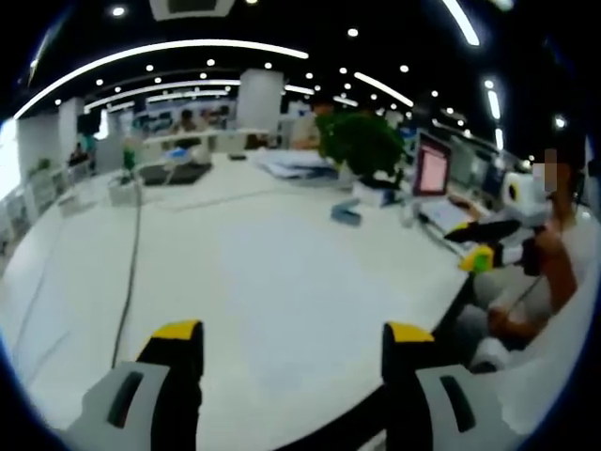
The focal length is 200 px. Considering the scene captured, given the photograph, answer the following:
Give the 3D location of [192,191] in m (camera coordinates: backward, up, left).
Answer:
(-0.515, 0.121, 0.304)

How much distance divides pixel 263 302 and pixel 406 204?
0.490 metres

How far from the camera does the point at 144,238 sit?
303mm

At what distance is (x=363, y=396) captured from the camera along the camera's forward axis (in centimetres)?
13.9

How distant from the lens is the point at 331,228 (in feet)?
1.362

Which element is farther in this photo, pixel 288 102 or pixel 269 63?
pixel 288 102

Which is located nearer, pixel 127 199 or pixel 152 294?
pixel 152 294

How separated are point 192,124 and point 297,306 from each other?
382.6 cm

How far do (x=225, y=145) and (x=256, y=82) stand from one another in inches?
116.68

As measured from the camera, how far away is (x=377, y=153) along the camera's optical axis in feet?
1.744

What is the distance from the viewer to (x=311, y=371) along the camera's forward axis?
0.539ft

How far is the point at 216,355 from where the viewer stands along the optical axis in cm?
16.4

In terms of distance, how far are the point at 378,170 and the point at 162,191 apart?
0.658 meters

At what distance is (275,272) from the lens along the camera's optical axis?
11.15 inches

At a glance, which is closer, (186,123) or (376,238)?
(376,238)

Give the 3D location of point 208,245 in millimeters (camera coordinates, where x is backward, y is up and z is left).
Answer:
(-316, -21, 153)

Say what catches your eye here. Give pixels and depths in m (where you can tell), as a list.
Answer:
- cable (132, 262)
- seated person (554, 262)
- monitor (432, 166): 0.576 m
- small blue punch (346, 213): 0.437 m
- white table (263, 282): 0.266 m
- green plant (362, 140): 0.526 m

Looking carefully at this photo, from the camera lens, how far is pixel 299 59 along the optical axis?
3452mm
